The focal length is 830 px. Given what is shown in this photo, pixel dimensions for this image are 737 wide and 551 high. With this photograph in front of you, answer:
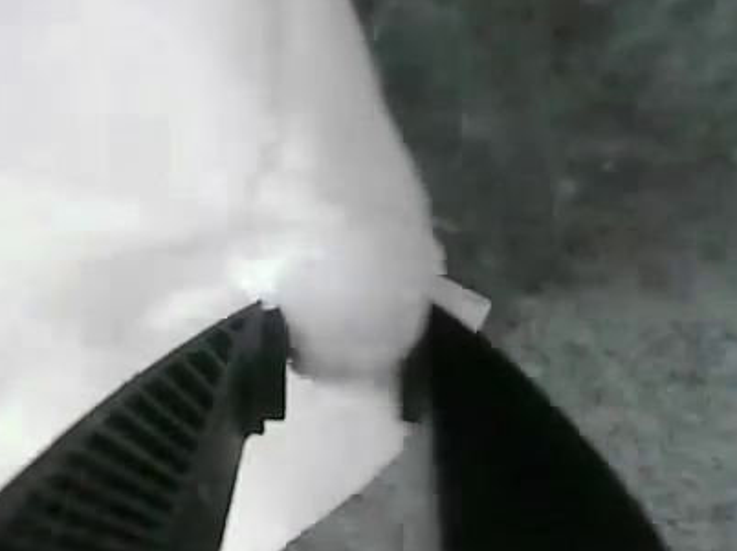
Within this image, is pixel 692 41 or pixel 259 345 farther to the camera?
pixel 259 345

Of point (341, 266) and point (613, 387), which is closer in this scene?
point (341, 266)

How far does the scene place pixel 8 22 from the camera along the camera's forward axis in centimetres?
10.6

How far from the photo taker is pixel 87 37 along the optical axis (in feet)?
0.35

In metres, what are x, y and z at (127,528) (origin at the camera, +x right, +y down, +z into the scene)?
(-0.025, 0.026, 0.088)

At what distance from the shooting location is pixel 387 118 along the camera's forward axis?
112 millimetres

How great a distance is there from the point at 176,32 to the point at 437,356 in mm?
57

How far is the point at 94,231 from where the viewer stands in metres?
0.14

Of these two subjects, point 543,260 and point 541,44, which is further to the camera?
point 543,260

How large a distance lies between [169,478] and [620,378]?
9.0 centimetres

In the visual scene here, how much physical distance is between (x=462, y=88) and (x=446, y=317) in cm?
3.8

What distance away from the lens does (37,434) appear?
0.20m

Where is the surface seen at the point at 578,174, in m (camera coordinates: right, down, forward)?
(0.029, -0.014, 0.117)

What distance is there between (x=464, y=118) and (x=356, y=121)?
15mm

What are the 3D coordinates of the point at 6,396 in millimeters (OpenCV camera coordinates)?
(-83, 28, 191)

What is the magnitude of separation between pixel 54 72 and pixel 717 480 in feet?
0.49

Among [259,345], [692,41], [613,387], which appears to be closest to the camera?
[692,41]

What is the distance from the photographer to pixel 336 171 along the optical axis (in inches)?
4.63

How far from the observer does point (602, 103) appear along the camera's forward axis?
107 mm

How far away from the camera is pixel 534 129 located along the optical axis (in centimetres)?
11.2

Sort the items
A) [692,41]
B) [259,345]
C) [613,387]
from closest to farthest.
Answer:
[692,41], [259,345], [613,387]

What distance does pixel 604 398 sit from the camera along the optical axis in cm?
16.0

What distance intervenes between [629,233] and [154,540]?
0.08 m
